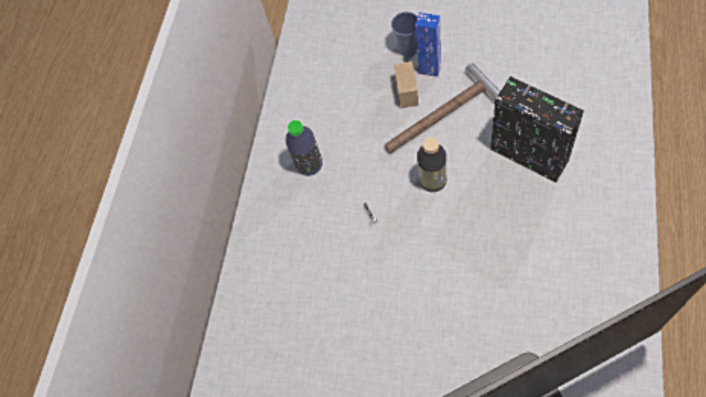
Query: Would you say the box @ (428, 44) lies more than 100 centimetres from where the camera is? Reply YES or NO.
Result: YES
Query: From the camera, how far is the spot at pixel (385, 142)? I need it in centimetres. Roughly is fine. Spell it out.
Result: One hundred sixty-one centimetres
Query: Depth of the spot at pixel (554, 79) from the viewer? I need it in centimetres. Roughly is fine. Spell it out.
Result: One hundred sixty-two centimetres
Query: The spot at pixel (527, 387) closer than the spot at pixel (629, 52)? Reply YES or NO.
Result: YES
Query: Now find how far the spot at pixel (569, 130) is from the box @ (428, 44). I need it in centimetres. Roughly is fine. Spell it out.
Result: Thirty-eight centimetres
